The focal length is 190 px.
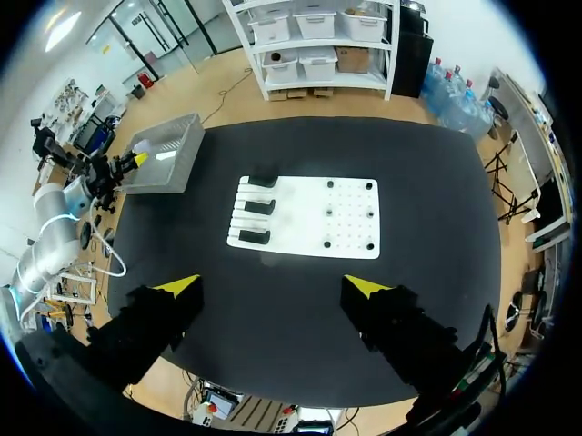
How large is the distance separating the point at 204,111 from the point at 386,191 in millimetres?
2088

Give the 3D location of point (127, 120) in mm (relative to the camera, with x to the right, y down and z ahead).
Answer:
(-2837, -1720, 2445)

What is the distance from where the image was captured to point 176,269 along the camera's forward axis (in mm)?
392

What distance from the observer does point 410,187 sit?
0.34 meters

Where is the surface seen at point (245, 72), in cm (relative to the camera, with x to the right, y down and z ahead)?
(-43.4, -177.1, 193.4)

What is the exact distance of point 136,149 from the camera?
1.281 ft

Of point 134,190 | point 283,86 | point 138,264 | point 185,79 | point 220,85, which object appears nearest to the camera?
point 138,264

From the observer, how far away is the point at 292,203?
0.38 m

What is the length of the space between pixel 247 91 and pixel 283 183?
1.86 meters

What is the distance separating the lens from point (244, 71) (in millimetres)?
1949

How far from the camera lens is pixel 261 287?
342 millimetres

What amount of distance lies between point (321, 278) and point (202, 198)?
12.78 inches

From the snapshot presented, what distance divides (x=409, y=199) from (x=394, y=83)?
163.3cm

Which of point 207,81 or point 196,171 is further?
point 207,81

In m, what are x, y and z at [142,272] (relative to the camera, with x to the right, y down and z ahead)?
(-0.376, 0.165, 0.411)

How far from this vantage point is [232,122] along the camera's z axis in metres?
1.61

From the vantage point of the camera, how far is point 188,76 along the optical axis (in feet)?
7.64

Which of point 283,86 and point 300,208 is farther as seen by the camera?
point 283,86

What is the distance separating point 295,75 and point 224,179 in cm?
141.9

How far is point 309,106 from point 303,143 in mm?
1297

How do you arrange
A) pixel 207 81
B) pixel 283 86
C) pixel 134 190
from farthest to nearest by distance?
pixel 207 81, pixel 283 86, pixel 134 190

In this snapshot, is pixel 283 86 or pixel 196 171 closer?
pixel 196 171

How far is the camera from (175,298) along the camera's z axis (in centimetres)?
6.9
